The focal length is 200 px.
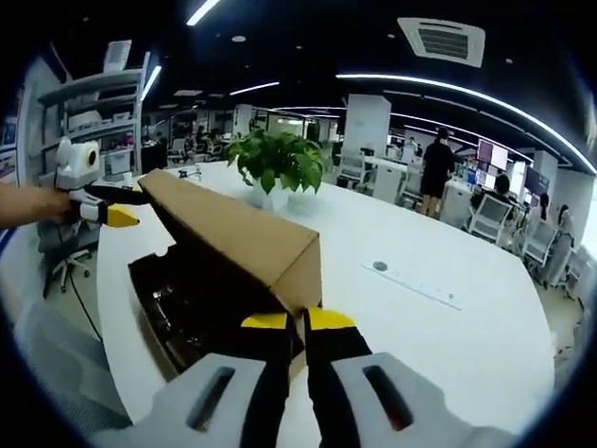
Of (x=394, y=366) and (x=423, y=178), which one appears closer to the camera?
(x=394, y=366)

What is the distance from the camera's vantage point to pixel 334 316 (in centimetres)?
9.5

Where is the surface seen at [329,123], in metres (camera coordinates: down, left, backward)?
(-3.150, -0.967, -5.626)

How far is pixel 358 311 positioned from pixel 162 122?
711.1cm

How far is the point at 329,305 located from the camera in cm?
35.2

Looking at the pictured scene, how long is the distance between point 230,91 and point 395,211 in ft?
21.069

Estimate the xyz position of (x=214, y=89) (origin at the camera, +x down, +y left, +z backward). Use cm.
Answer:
(-414.5, 258.2, -471.4)

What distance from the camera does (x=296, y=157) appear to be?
0.610m

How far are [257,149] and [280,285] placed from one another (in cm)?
56.1

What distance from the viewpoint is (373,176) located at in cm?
316.1

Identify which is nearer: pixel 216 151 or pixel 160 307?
pixel 160 307

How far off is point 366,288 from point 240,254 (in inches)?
14.60

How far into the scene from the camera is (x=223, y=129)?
5873mm

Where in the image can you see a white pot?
(270, 198)

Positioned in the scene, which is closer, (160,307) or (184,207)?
(184,207)

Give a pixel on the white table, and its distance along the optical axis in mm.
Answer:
[448, 336], 258 mm

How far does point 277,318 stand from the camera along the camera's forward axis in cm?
8.9

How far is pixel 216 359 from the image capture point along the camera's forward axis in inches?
2.19

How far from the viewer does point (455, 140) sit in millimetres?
4179
